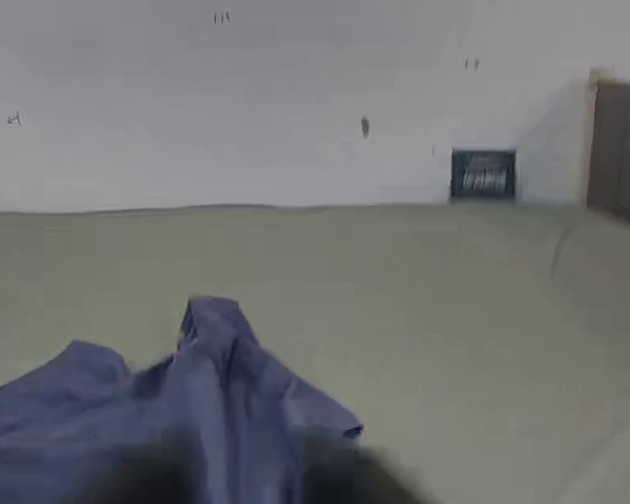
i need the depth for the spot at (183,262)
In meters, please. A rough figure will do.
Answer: 0.77 m
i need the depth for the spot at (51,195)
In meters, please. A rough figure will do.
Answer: 1.17 m
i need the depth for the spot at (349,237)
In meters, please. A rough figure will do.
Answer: 0.89 m
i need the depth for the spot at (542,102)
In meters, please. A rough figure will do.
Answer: 1.08 m
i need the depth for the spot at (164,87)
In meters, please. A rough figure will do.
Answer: 1.07 m
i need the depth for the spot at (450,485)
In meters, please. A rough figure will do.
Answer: 0.34 m
